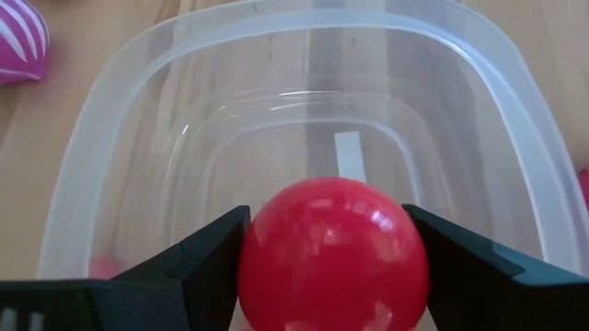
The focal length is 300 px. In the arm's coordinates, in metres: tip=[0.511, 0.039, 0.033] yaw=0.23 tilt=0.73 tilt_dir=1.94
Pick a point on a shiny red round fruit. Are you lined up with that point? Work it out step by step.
Shiny red round fruit: at (333, 252)
Going straight down, the gripper lands at: (327, 217)
Gap right in the picture ≈ 0.003 m
Gap up in the picture ≈ -0.015 m
Picture right, in the arm's axes = (cos(yaw), sin(yaw)) = (cos(0.23), sin(0.23)) = (0.974, 0.228)
Picture up, in the arm's axes = (-sin(yaw), cos(yaw)) = (-0.228, 0.974)
Move = gap right × picture right + gap up × picture up = 0.003 × (0.974, 0.228) + (-0.015) × (-0.228, 0.974) = (0.006, -0.014) m
New position = tip + move = (0.511, 0.039) + (0.006, -0.014) = (0.517, 0.025) m
Distance to move = √(0.006² + (-0.014)²) = 0.015 m
Lined up (within 0.02 m)? 0.015 < 0.02, so yes
